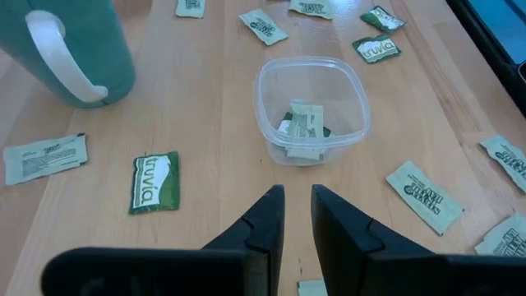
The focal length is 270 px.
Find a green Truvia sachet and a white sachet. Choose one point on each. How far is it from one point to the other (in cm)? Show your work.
Green Truvia sachet: at (152, 181), depth ≈ 21.9 cm
White sachet: at (45, 156), depth ≈ 22.5 cm
Difference across the image ≈ 9.7 cm
Depth difference = 22.5 − 21.9 = 0.6 cm
Total distance = √(difference across the image² + depth difference²) = √(9.7² + 0.6²) = 9.7 cm
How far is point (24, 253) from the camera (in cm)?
18.7
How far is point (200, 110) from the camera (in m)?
0.261
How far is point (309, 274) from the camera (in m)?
0.194
